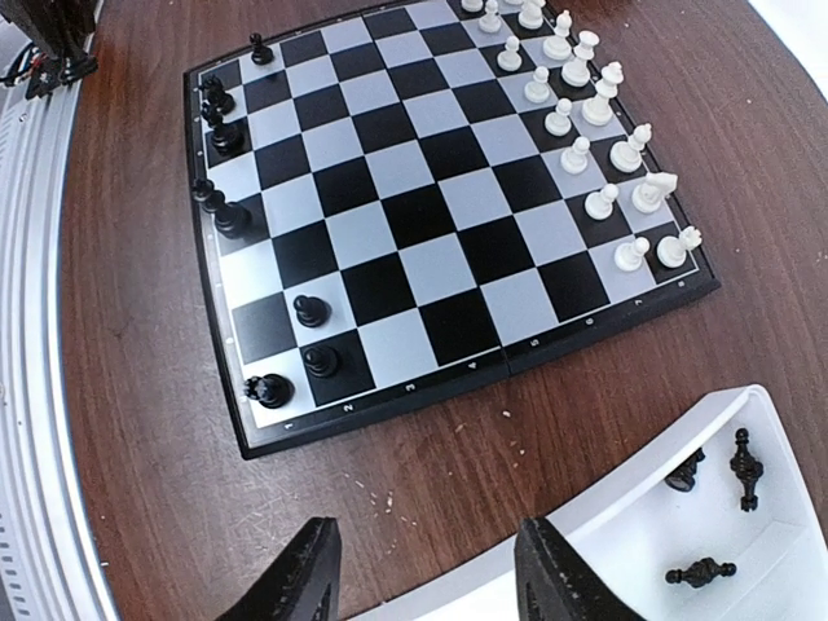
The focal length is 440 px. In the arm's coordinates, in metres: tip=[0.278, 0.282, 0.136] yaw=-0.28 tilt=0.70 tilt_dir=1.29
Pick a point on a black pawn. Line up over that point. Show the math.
Black pawn: pixel (272, 388)
Going straight down, the gripper lands at: (429, 484)
Error right in the picture: about -0.075 m
Error up in the picture: about 0.047 m
Picture right, in the arm's axes = (cos(yaw), sin(yaw)) = (cos(-0.28), sin(-0.28)) = (0.961, -0.276)
Picture up, in the arm's axes = (-sin(yaw), cos(yaw)) = (0.276, 0.961)
Move = error right * picture right + error up * picture up = -0.075 * (0.961, -0.276) + 0.047 * (0.276, 0.961) = (-0.059, 0.066) m
Goal = tip + move = (0.278, 0.282) + (-0.059, 0.066) = (0.219, 0.348) m
Length of the move = sqrt((-0.059)^2 + 0.066^2) = 0.089 m
Lined up before the move (within 0.02 m)? 0.089 >= 0.02, so no
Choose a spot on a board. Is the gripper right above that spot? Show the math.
Board: pixel (406, 190)
Going straight down, the gripper lands at: (429, 484)
Error right in the picture: about -0.009 m
Error up in the picture: about 0.154 m
Picture right, in the arm's axes = (cos(yaw), sin(yaw)) = (cos(-0.28), sin(-0.28)) = (0.961, -0.276)
Picture up, in the arm's axes = (-sin(yaw), cos(yaw)) = (0.276, 0.961)
Move = error right * picture right + error up * picture up = -0.009 * (0.961, -0.276) + 0.154 * (0.276, 0.961) = (0.034, 0.150) m
Goal = tip + move = (0.278, 0.282) + (0.034, 0.150) = (0.312, 0.432) m
Length of the move = sqrt(0.034^2 + 0.150^2) = 0.154 m
Lined up (within 0.02 m)? 0.154 >= 0.02, so no
